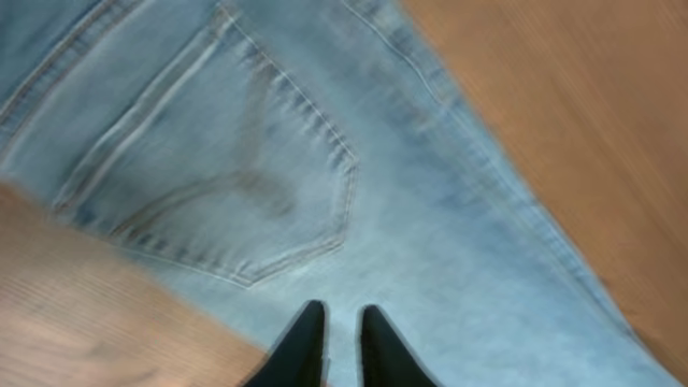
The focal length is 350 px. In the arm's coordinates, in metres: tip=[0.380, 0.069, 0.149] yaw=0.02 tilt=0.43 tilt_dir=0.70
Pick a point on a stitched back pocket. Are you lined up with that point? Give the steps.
Stitched back pocket: pixel (248, 183)
Where the gripper would land: (269, 200)
Error right in the image ≈ -0.014 m
Error up in the image ≈ 0.012 m
Image right, in the arm's axes = (cos(yaw), sin(yaw)) = (cos(0.02), sin(0.02)) = (1.000, 0.020)
Image up, in the arm's axes = (-sin(yaw), cos(yaw)) = (-0.020, 1.000)
Move = error right × image right + error up × image up = -0.014 × (1.000, 0.020) + 0.012 × (-0.020, 1.000) = (-0.014, 0.012) m
Goal = tip + move = (0.380, 0.069) + (-0.014, 0.012) = (0.366, 0.081) m
Length of the move = √((-0.014)² + 0.012²) = 0.018 m
Lined up (within 0.02 m)? 0.018 < 0.02, so yes
